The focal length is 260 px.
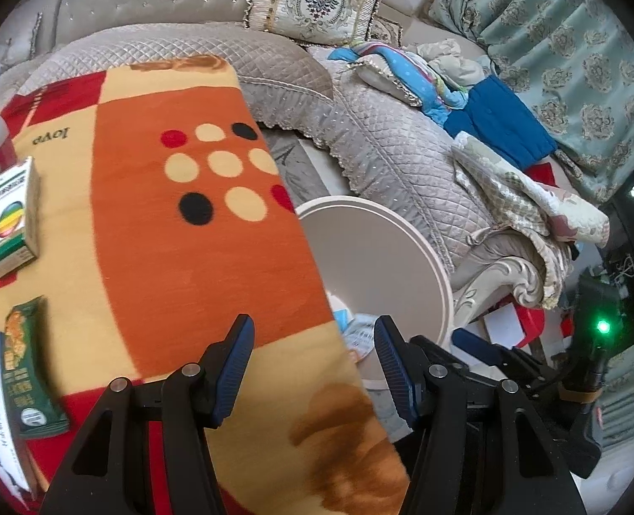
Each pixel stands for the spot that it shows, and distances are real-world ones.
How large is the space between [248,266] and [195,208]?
0.212ft

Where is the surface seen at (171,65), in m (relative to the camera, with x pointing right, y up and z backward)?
(-0.237, 0.316, -0.286)

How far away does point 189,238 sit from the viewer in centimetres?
17.0

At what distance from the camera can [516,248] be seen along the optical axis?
1.604 ft

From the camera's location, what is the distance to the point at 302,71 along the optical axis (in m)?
0.827

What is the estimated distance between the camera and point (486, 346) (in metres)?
0.185

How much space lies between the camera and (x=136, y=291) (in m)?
0.137

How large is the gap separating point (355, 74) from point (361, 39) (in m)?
0.491

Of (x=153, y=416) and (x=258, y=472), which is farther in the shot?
(x=258, y=472)

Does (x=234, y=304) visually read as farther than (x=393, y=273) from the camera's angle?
No

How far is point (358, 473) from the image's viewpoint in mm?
127

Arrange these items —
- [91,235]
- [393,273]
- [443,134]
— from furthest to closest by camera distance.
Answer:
1. [443,134]
2. [393,273]
3. [91,235]

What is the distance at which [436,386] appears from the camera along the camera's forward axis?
0.068m

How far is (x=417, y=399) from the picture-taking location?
0.067 meters

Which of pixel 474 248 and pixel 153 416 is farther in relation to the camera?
pixel 474 248

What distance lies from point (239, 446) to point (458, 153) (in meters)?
0.767

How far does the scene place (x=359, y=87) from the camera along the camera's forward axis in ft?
2.826

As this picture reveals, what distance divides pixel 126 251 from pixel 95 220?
1.79 inches

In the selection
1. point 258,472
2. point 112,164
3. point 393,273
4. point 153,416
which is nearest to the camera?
point 153,416

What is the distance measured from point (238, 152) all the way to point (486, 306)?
31.50 inches

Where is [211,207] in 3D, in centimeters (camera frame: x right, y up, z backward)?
(-8.2, 3.9, -18.9)

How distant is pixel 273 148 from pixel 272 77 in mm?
312

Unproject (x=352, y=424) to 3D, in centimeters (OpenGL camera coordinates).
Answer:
(2.4, -11.1, -14.6)
